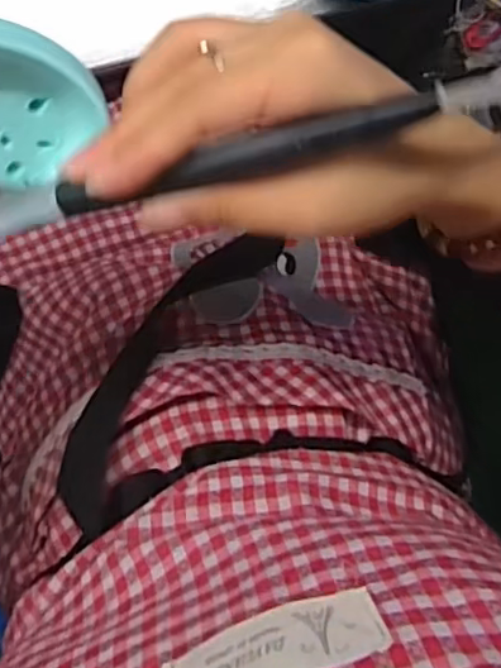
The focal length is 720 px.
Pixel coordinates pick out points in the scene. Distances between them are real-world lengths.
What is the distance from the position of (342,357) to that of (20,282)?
0.705 feet

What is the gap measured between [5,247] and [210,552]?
0.913ft

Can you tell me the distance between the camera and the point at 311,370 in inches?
15.82

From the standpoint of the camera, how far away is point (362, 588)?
10.02 inches

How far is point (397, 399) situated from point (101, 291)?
0.182 meters

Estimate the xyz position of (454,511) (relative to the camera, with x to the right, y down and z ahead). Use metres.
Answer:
(0.098, 0.080, 0.380)

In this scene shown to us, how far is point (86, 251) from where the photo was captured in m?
0.499

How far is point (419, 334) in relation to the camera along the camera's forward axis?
487 mm

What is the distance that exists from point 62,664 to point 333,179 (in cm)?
19.0

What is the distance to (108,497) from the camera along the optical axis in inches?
14.86

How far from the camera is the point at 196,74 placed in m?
0.207

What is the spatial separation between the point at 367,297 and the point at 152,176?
0.300 m

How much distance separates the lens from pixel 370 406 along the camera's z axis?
16.24 inches

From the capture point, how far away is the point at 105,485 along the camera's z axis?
380 mm

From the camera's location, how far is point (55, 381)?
44.4cm

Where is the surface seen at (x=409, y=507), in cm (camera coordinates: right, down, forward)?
(7.3, 7.6, 36.6)

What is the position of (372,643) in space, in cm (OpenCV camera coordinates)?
(3.4, 8.4, 23.4)

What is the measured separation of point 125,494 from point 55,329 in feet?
0.432
